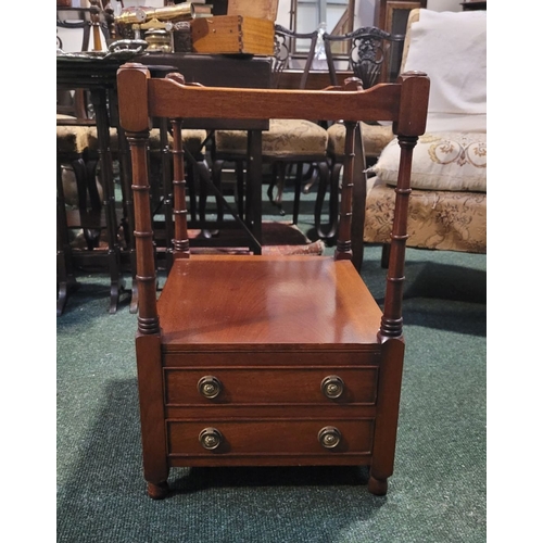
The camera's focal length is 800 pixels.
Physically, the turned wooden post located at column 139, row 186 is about 0.45m in length.
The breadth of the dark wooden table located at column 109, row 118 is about 0.64m.
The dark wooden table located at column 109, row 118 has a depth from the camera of 2.21m.
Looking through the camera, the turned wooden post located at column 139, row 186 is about 1.35m away.
